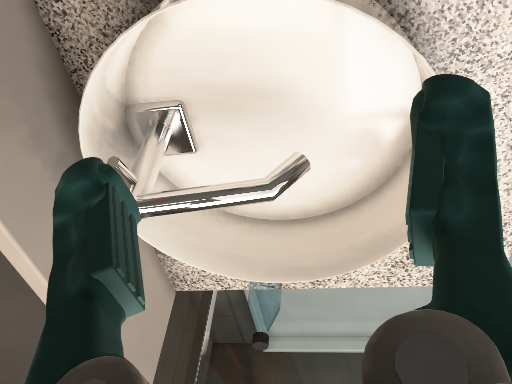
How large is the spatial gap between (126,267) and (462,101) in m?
0.08

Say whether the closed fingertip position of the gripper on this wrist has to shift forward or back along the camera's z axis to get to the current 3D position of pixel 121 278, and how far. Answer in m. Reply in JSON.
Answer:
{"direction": "back", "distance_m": 0.025}

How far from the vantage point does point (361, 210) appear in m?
0.79

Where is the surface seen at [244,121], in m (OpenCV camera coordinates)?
(-0.017, -0.106, 0.714)

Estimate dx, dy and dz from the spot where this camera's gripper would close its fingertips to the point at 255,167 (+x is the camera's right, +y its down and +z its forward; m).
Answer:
(-0.002, -0.030, 0.653)

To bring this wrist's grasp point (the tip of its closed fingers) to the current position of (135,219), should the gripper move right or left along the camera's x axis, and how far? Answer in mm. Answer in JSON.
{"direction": "left", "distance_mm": 34}

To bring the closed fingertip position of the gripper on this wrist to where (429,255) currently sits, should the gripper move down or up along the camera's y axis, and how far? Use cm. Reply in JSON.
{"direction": "down", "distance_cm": 2.2}

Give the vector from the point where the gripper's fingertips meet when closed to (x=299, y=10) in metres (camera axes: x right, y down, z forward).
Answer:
(0.052, -0.214, 0.467)

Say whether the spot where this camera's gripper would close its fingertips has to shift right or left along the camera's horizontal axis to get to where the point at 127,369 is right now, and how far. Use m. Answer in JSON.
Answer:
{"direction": "left", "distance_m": 0.022}

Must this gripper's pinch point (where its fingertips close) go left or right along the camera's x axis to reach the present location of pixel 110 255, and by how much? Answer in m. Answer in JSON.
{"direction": "left", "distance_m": 0.031}

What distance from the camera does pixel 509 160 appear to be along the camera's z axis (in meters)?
0.73

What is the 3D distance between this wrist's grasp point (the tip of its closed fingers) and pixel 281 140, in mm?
614

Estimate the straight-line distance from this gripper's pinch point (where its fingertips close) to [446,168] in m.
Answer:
0.05

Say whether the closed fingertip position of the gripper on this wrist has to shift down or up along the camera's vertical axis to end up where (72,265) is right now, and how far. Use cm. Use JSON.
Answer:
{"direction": "down", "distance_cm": 2.5}

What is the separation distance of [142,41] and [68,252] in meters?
0.59

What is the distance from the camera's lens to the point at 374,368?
0.06 meters

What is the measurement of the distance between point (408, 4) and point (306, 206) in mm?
366

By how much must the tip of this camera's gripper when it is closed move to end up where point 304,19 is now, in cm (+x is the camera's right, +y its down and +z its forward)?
(5.9, -20.6, 47.4)

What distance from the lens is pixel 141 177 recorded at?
635mm

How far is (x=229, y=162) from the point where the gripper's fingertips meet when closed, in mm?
653
